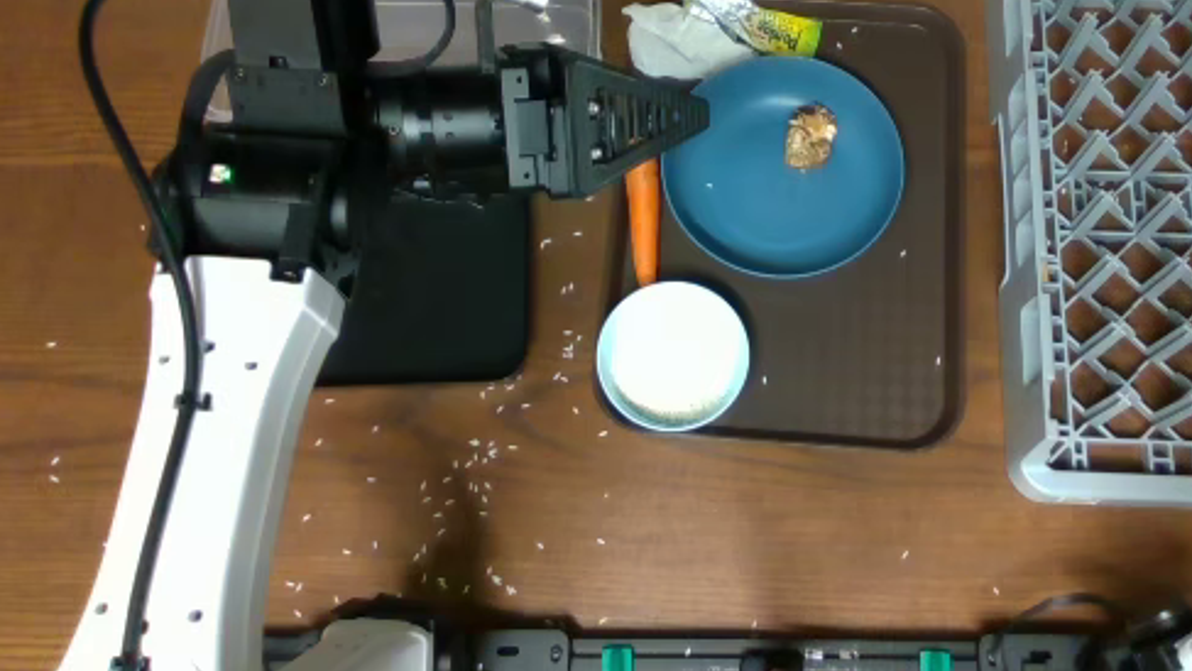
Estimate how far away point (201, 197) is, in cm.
45.8
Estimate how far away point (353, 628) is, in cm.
67.0
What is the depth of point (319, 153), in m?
0.469
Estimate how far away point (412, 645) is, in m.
0.662
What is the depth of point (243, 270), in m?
0.447
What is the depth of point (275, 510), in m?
0.453
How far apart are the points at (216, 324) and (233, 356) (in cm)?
1.5
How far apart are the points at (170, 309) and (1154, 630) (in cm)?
61.0
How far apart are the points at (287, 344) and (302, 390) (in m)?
0.031
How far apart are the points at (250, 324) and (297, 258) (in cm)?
3.1
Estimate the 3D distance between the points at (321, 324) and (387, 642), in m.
0.271
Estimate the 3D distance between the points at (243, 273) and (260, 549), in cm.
10.9
